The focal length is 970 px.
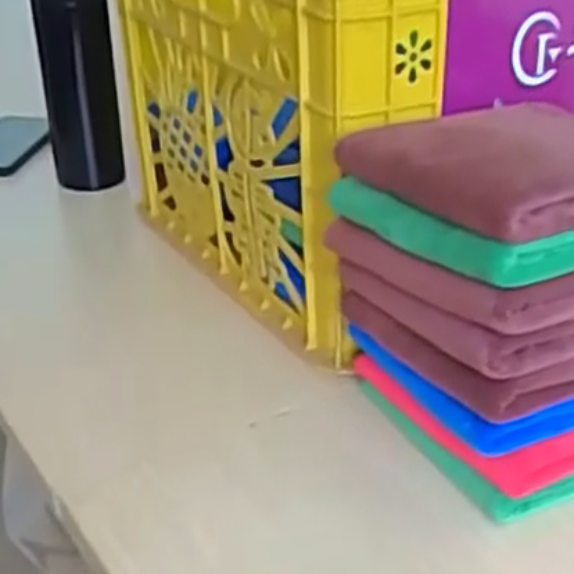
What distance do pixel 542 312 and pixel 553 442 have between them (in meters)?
0.094

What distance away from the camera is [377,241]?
1.951 ft

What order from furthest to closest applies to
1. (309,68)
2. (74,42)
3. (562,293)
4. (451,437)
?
(74,42), (309,68), (451,437), (562,293)

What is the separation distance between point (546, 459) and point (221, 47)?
41.9 cm

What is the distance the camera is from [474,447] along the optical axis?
558 mm

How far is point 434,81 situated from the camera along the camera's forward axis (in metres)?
0.670

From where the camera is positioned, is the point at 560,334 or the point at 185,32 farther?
the point at 185,32

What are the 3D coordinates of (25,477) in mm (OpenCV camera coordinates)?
(-392, 289, 1479)

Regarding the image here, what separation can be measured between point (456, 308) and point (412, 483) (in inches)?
7.06

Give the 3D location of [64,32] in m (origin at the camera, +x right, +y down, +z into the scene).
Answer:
(-0.241, -0.276, 1.119)

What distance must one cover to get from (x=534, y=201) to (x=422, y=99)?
21.6cm

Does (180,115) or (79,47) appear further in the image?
(79,47)

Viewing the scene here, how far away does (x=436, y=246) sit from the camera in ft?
1.757

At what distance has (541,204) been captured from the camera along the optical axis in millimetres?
484

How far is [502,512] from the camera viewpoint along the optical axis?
0.564 metres

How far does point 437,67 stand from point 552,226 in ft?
0.688

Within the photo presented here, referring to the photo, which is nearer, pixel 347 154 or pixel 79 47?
pixel 347 154

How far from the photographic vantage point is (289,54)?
69.6 cm

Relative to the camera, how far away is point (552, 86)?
726 millimetres

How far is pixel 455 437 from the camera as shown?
574 mm

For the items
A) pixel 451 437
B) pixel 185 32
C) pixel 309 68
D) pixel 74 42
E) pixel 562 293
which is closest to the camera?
pixel 562 293

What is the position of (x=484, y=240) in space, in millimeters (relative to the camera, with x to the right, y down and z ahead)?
(102, -24, 496)

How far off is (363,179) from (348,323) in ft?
0.404
